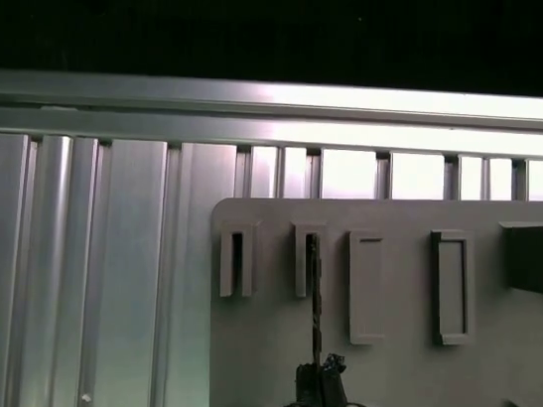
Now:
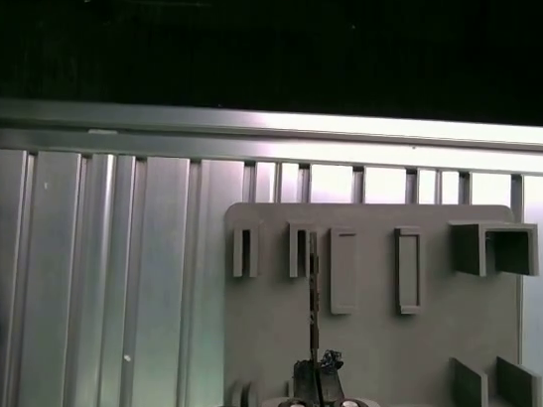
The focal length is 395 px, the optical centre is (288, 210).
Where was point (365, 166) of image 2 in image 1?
[392, 151]
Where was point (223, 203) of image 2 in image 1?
[210, 198]
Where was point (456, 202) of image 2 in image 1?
[508, 197]
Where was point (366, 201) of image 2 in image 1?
[393, 196]
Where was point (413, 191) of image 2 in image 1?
[453, 184]
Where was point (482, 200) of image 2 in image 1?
out of view
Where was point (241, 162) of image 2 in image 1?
[233, 146]
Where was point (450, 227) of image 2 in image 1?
[502, 231]
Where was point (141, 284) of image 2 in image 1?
[103, 303]
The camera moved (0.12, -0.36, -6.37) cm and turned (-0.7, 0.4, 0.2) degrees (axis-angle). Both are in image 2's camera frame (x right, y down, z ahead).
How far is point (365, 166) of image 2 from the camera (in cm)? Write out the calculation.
Same point in image 1: (392, 151)
Lens distortion: small
Without the rotation = (392, 151) rotated by (0.7, -0.4, -0.2) degrees = (389, 146)
Shift in x = 389 - 365 = 24 px
Pixels from centre = 389 - 288 = 101 px
Depth = (focal length * move right - pixels from centre * move ahead) / shift = (395 * 0.12 - 101 * (-6.37)) / 24 = (47.4 - (-643.37)) / 24 = 690.77 / 24 = 28.8 cm
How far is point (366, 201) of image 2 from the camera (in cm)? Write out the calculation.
Same point in image 1: (393, 196)
Lens distortion: small
Without the rotation = (393, 196) rotated by (0.7, -0.4, -0.2) degrees = (390, 191)
Shift in x = 390 - 366 = 24 px
Pixels from centre = 390 - 288 = 102 px
Depth = (focal length * move right - pixels from centre * move ahead) / shift = (395 * 0.12 - 102 * (-6.37)) / 24 = (47.4 - (-649.74)) / 24 = 697.14 / 24 = 29.0 cm
